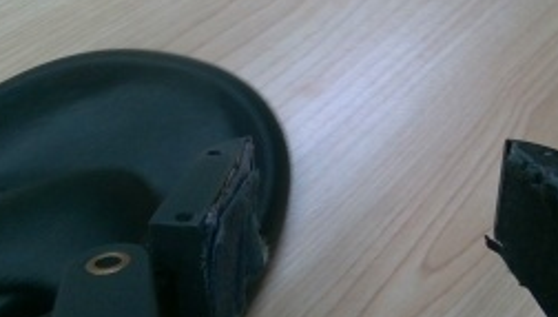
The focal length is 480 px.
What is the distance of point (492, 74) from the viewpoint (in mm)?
191

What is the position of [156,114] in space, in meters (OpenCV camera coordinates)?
(-0.042, -0.015, 0.171)

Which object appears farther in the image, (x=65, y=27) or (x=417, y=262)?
(x=65, y=27)

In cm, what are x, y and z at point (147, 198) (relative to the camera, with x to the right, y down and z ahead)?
(-3.8, 1.2, 14.7)

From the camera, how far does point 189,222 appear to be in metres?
0.07

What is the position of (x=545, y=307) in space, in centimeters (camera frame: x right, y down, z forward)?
(4.8, 2.7, 8.1)

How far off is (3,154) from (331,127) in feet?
0.36

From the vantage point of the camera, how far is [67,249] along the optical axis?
4.64 inches

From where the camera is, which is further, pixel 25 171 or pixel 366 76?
pixel 366 76

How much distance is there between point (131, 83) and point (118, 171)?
36 mm

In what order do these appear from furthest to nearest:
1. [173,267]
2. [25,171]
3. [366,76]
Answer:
[366,76]
[25,171]
[173,267]

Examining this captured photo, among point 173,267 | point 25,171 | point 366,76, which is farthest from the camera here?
point 366,76

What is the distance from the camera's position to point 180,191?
82 mm

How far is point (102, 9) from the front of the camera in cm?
19.6

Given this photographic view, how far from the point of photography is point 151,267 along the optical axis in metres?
0.07

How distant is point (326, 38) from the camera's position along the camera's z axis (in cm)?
19.5

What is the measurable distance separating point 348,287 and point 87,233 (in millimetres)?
81

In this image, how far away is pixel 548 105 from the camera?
0.19 meters

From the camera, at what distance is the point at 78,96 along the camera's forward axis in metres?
0.17

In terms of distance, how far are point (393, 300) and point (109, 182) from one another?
0.314ft

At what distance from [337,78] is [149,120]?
72mm

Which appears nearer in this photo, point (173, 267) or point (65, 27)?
point (173, 267)
